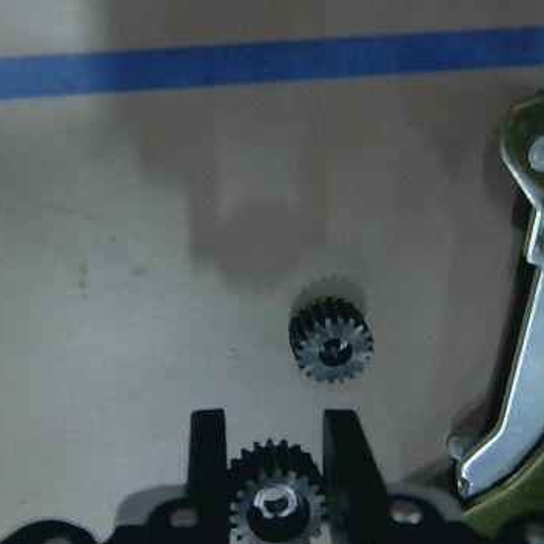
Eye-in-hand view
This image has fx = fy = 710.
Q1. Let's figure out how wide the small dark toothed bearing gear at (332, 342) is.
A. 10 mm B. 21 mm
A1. B. 21 mm

